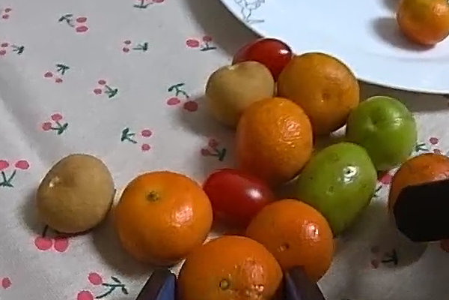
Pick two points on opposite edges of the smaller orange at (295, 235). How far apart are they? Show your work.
Physical size ≈ 2.9 cm
Endpoints: (263, 207), (330, 266)
Size in pixels = √((330 − 263)² + (266 − 207)²) = 89 px
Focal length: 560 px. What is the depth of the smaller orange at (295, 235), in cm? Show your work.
Depth = focal length × physical size / size in pixels = 560 × 2.9 / 89 = 18.2 cm
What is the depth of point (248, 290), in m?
0.141
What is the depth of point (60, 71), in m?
0.251
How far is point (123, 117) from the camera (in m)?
0.237
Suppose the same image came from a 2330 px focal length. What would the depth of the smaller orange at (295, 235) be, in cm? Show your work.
Depth = focal length × physical size / size in pixels = 2330 × 2.9 / 89 = 75.9 cm
